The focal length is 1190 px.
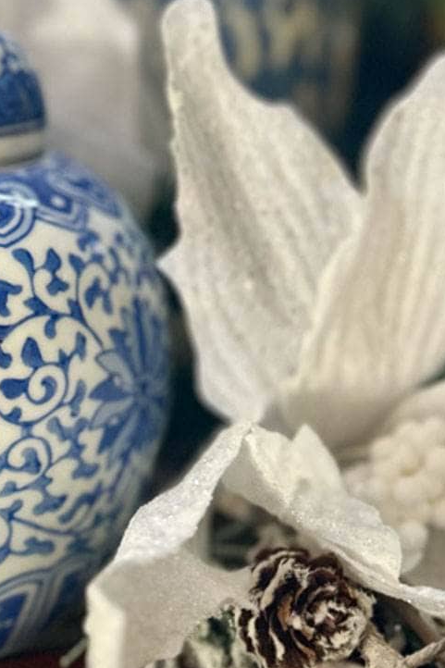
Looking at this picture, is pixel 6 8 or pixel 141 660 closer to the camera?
pixel 141 660

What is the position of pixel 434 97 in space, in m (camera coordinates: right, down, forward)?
(0.07, -0.08, 0.38)

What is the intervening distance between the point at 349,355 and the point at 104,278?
0.09 meters

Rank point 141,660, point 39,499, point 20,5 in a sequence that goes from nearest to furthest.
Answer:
point 141,660 < point 39,499 < point 20,5

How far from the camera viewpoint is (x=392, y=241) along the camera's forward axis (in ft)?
1.26

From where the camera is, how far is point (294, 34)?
55 centimetres

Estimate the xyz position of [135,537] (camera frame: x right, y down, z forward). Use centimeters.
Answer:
(-2, 5, 29)

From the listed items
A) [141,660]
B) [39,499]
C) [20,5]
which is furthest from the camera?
[20,5]

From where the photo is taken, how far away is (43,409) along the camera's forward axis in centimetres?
34

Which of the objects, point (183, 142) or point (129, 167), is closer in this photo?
point (183, 142)

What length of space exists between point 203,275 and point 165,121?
0.18 m

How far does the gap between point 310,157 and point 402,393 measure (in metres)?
0.09

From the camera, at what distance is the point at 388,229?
383mm

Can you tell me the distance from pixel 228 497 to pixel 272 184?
125 mm

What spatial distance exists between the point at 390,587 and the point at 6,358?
123mm

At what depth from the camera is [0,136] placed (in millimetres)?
361

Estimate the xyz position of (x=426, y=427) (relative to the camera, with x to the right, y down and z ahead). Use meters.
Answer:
(0.07, 0.03, 0.39)

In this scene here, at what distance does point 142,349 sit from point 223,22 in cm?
21

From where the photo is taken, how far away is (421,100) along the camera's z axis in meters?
0.38

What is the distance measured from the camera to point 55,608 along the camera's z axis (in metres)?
0.39

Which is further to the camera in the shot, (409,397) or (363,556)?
(409,397)

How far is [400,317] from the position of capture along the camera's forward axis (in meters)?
0.40

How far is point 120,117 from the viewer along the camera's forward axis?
0.50 meters
